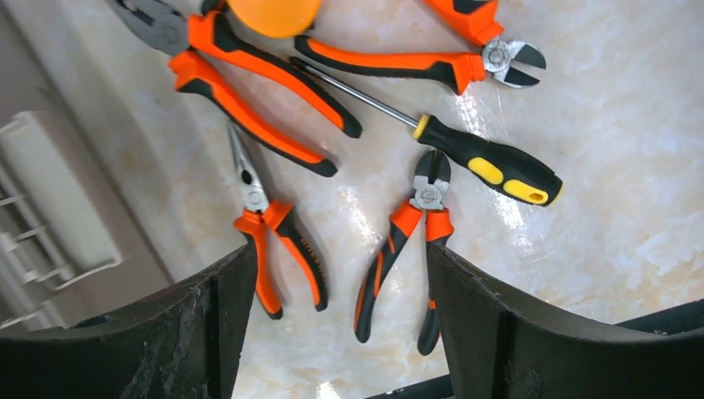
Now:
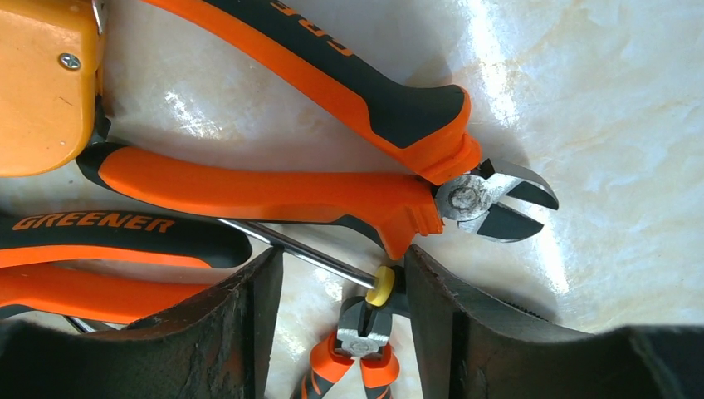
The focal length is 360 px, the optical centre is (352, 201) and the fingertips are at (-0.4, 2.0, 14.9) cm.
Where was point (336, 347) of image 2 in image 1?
[411, 197]
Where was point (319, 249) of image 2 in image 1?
[398, 109]
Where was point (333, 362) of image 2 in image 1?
[408, 212]
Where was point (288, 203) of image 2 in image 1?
[402, 60]
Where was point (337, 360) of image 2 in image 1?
[411, 209]
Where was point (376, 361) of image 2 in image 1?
[438, 211]
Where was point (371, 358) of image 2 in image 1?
[434, 210]
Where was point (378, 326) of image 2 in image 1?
[443, 170]
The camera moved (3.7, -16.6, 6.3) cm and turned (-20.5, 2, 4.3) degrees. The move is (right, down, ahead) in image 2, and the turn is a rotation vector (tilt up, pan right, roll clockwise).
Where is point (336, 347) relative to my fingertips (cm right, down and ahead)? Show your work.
Same point in image 1: (411, 197)
Lens distortion: small
With the camera's turn undone = (411, 197) rotated by (20.5, -2, -4.3) degrees = (396, 58)
Disparity in y = 58 − 347 = -289 px
Pixels from centre = 58 − 201 = -143 px
Depth = (focal length × move down − pixels from centre × move ahead) ÷ disparity = (360 × (-16.6) − (-143) × 6.3) ÷ (-289) = (-5976 − (-900.9)) ÷ (-289) = -5075.1 ÷ (-289) = 17.6 cm
Right of the camera = (x − centre x) × depth ÷ focal length = (336 − 352) × 17.6 ÷ 360 = -0.8 cm
Down from the camera = (y − centre y) × depth ÷ focal length = (347 − 201) × 17.6 ÷ 360 = 7.1 cm
Offset = (right, down, depth) − fingertips = (-0.8, 7.1, 17.6) − (-0.4, 2.0, 14.9) = (-0.4, 5.1, 2.7) cm
Between the fingers? no
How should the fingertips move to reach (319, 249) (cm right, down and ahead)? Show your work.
Same point in image 1: (398, 109)
Lens distortion: small
With the camera's turn undone = (398, 109) rotated by (20.5, -2, -4.3) degrees = (379, -52)
Disparity in y = -52 − 249 = -301 px
Pixels from centre = -52 − 201 = -253 px
Depth = (focal length × move down − pixels from centre × move ahead) ÷ disparity = (360 × (-16.6) − (-253) × 6.3) ÷ (-301) = (-5976 − (-1593.9)) ÷ (-301) = -4382.1 ÷ (-301) = 14.6 cm
Right of the camera = (x − centre x) × depth ÷ focal length = (319 − 352) × 14.6 ÷ 360 = -1.3 cm
Down from the camera = (y − centre y) × depth ÷ focal length = (249 − 201) × 14.6 ÷ 360 = 1.9 cm
Offset = (right, down, depth) − fingertips = (-1.3, 1.9, 14.6) − (-0.4, 2.0, 14.9) = (-0.9, -0.1, -0.3) cm
Between the fingers? yes
